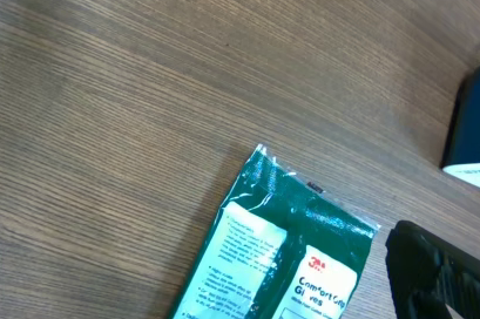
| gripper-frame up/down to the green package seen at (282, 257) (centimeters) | down: 14 |
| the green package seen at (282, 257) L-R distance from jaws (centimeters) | right: 6 |
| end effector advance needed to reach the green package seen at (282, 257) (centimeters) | 13 |
